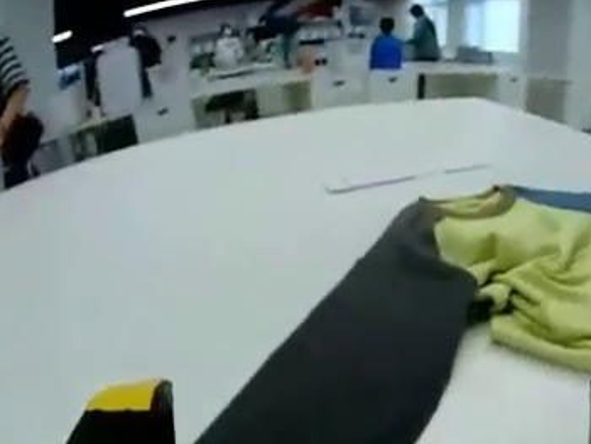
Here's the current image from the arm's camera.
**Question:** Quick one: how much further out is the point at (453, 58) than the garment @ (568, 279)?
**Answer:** 3646 mm

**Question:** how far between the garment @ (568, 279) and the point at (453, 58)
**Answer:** 4550 mm

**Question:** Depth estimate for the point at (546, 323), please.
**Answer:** 194 mm

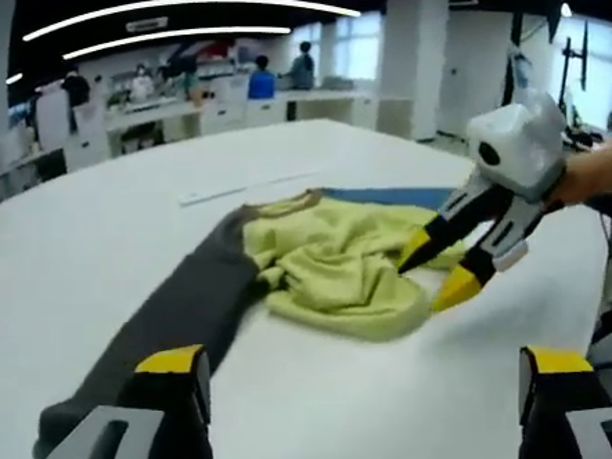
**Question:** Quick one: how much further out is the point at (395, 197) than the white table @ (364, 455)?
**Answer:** 348 mm

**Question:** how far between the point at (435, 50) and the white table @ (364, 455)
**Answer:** 4867 mm

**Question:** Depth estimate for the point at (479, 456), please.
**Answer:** 127 mm

